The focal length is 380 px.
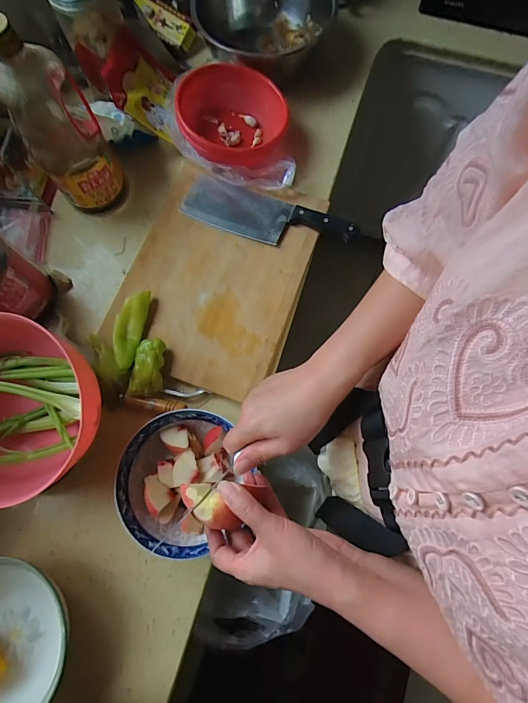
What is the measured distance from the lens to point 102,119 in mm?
513

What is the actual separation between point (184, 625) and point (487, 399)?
1.524 ft

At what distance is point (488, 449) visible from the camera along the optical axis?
176 mm

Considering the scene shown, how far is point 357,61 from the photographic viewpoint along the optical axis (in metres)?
0.64

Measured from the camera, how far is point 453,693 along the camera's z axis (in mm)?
265

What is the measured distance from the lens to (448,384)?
20.1 cm

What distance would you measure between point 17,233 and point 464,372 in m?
0.63

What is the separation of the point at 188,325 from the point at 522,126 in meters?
0.43

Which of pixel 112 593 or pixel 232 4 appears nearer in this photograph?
pixel 112 593

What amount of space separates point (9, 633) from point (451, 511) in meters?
0.53

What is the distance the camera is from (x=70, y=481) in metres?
0.51

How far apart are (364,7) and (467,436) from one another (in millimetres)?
789

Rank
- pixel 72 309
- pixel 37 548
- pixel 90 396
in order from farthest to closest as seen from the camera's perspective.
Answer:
pixel 72 309 > pixel 37 548 > pixel 90 396

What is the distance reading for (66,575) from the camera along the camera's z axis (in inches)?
18.47

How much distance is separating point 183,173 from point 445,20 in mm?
519

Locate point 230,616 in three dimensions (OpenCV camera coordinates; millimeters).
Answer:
(-47, 366, 521)

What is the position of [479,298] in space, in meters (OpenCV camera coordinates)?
(0.105, -0.026, 0.184)

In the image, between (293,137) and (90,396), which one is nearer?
(90,396)

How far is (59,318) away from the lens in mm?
541

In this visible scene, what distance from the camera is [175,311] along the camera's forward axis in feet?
1.78

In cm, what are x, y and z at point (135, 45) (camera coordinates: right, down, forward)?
(-18.1, -43.3, 53.3)

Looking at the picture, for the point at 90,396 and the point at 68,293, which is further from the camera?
the point at 68,293

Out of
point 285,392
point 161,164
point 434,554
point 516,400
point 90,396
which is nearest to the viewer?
point 516,400
